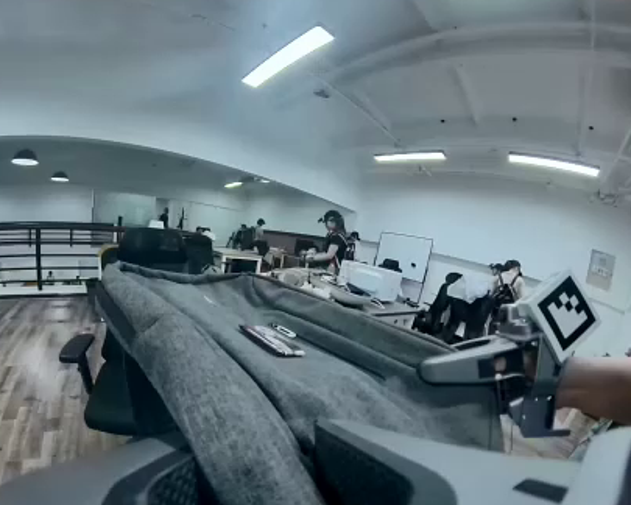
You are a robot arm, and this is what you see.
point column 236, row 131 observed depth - 379.4 cm
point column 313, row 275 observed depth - 164.8 cm
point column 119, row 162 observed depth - 396.4 cm
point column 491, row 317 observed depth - 243.4 cm
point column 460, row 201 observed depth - 458.2 cm
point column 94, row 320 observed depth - 187.3 cm
